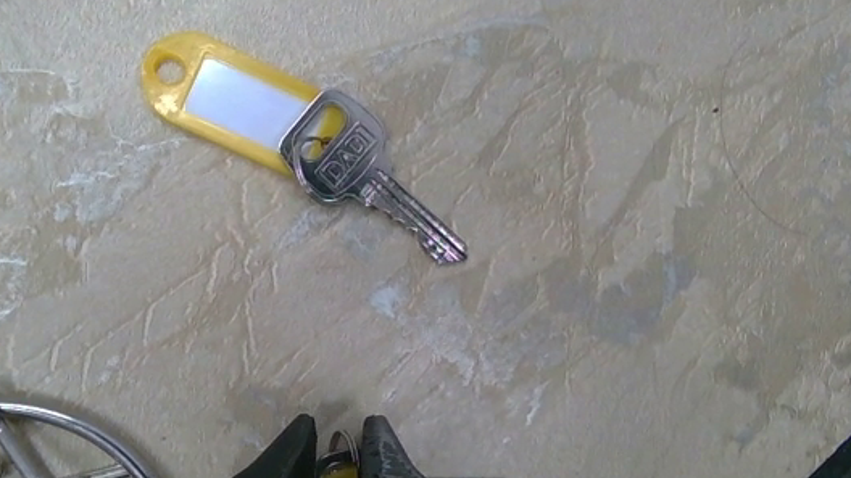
In screen terms, is the silver key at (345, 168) up or down from the yellow tag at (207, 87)? Down.
Is the yellow tag narrow enough for the robot's fingers, which open to 1 cm? (yes/no) No.
Toward the yellow tag: must the silver key shift left or right in the frame? Left.
